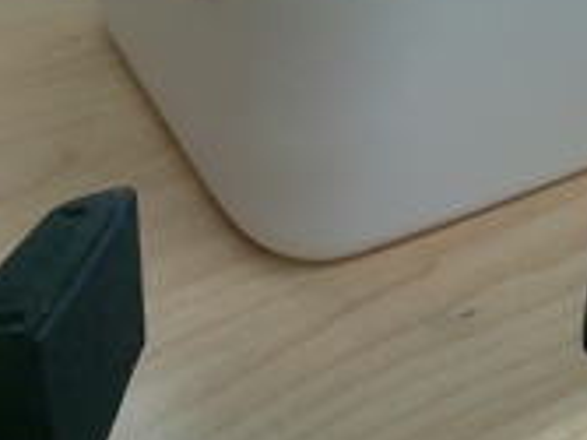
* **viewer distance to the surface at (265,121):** 201 mm
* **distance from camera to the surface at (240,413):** 214 mm
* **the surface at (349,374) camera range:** 227 mm
